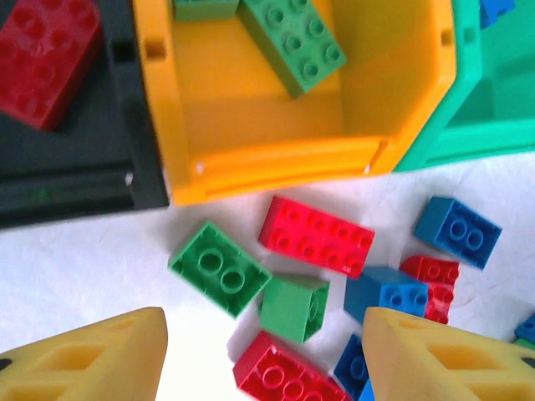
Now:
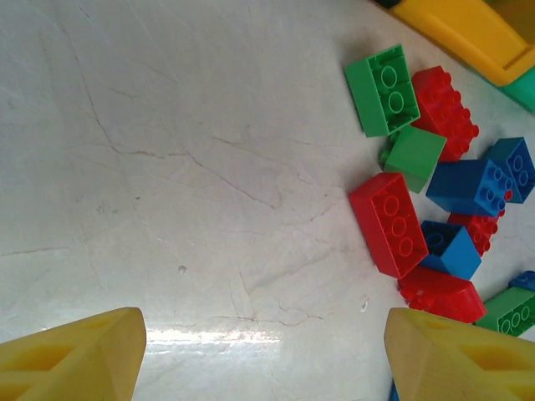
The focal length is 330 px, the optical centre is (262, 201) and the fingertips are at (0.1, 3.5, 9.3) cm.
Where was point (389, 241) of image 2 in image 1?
out of view
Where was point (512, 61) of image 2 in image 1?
[372, 160]
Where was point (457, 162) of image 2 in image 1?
[357, 279]
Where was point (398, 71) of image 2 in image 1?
[222, 249]
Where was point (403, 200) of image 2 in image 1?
[286, 367]
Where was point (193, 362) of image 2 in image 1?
out of view
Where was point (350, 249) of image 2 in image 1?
out of view
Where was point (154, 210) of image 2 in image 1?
out of view
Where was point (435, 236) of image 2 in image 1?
[360, 360]
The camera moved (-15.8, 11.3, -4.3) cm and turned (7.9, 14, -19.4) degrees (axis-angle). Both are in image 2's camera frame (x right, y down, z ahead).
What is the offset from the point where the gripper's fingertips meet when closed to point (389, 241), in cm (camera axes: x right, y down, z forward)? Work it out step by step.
Match in image 1: out of view, so can't triangulate
Depth ≈ 21.4 cm
Right of the camera = (x - centre x) · depth / focal length = (389 - 262) · 21.4 / 330 = 8.2 cm
Down from the camera = (y - centre y) · depth / focal length = (241 - 201) · 21.4 / 330 = 2.6 cm
Offset = (right, down, depth) - fingertips = (8.2, 2.6, 21.4) - (0.1, 3.5, 9.3) = (8.1, -0.9, 12.1) cm
If I closed now, would that point be between the fingertips? no
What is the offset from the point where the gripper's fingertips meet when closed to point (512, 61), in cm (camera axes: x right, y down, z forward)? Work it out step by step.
Match in image 1: (372, 160)
Lens distortion: small
Corrected for the turn = (372, 160) rotated by (-7.9, -14, 19.4) degrees = (288, 230)
Parallax in x = 288 - 512 = -224 px
Pixels from centre = 288 - 262 = 26 px
Depth = (focal length · move right - pixels from centre · move ahead) / parallax = (330 · (-15.8) - 26 · (-4.3)) / (-224) = (-5214 - (-111.8)) / (-224) = -5102.2 / (-224) = 22.8 cm
Right of the camera ≈ 17.5 cm
Down from the camera ≈ -9.8 cm
Offset = (right, down, depth) - fingertips = (17.5, -9.8, 22.8) - (0.1, 3.5, 9.3) = (17.4, -13.3, 13.5) cm
If I closed now, would that point be between the fingertips? no
